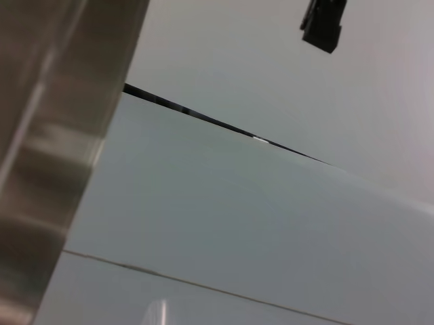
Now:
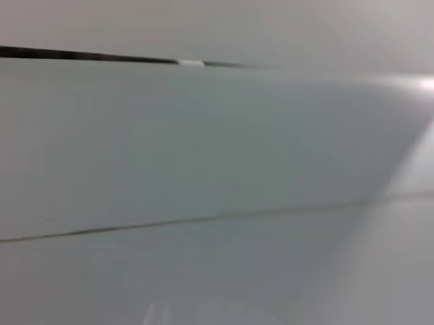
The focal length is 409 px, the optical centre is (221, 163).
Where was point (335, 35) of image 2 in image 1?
[419, 168]
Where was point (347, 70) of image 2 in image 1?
[421, 205]
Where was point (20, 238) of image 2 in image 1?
[74, 251]
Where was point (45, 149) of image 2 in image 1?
[124, 179]
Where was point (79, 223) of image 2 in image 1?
[129, 257]
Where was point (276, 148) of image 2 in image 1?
[331, 255]
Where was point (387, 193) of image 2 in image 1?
out of view
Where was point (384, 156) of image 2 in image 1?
out of view
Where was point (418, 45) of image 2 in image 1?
out of view
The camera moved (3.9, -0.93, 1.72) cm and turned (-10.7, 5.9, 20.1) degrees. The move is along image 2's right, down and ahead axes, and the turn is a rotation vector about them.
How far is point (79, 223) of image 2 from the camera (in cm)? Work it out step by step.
Same point in image 1: (129, 257)
Lens distortion: small
Without the rotation = (129, 257) rotated by (10.7, -5.9, -20.1) degrees = (113, 215)
Parallax in x = 113 - 79 = 34 px
Pixels from centre = 113 - 221 = -108 px
Depth = (focal length × move right - pixels from centre × move ahead) / parallax = (409 × 3.9 - (-108) × 1.72) / 34 = (1595.1 - (-185.76)) / 34 = 1780.86 / 34 = 52.4 cm
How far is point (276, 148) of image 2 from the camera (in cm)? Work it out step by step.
Same point in image 1: (331, 255)
Lens distortion: small
Without the rotation = (331, 255) rotated by (10.7, -5.9, -20.1) degrees = (297, 143)
Parallax in x = 297 - 276 = 21 px
Pixels from centre = 297 - 221 = 76 px
Depth = (focal length × move right - pixels from centre × move ahead) / parallax = (409 × 3.9 - 76 × 1.72) / 21 = (1595.1 - 130.72) / 21 = 1464.38 / 21 = 69.7 cm
